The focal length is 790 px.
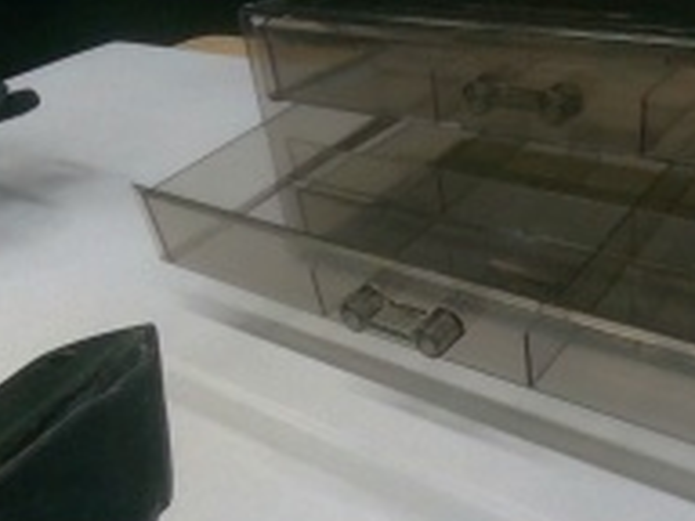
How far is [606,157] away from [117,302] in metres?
0.21

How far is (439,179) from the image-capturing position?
272 mm

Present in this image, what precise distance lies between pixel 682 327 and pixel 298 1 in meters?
0.18

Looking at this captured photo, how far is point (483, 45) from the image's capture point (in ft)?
0.77

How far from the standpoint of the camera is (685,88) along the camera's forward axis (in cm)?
20.0

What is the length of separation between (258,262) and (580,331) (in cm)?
11.3

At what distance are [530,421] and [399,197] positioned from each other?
3.78 inches

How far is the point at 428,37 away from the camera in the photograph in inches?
9.71

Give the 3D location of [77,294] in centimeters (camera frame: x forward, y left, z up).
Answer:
(35.2, 11.2, -1.5)

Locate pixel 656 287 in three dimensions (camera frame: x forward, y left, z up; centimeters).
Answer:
(23.4, -9.6, -0.8)

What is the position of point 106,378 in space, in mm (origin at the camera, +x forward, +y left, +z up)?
(84, 24, -12)

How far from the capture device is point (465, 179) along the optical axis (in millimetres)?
265

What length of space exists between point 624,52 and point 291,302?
0.407 ft

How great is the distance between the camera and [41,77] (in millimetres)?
663

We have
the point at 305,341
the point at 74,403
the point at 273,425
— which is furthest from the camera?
the point at 305,341

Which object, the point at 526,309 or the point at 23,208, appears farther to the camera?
the point at 23,208

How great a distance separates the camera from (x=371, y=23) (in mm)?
259

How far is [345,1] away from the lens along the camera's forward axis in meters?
0.30

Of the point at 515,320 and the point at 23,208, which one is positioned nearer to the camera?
the point at 515,320

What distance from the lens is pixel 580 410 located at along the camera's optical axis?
23.4cm

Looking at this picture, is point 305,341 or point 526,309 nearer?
point 526,309

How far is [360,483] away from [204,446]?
0.180 ft

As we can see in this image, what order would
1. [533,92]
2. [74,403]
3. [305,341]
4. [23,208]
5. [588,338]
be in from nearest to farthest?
[74,403], [588,338], [533,92], [305,341], [23,208]
